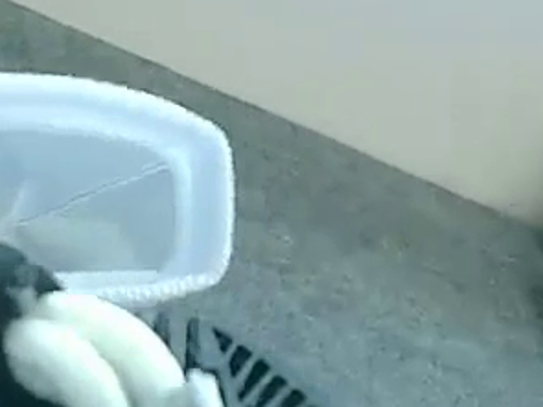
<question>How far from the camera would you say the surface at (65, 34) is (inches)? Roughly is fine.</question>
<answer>20 in, roughly.</answer>
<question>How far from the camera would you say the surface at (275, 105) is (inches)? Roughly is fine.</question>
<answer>22 in, roughly.</answer>
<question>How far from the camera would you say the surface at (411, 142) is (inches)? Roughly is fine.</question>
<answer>23 in, roughly.</answer>
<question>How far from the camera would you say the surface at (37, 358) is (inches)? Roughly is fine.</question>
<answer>4 in, roughly.</answer>
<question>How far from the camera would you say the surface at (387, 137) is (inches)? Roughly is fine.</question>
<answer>23 in, roughly.</answer>
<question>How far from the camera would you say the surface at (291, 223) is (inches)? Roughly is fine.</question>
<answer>19 in, roughly.</answer>
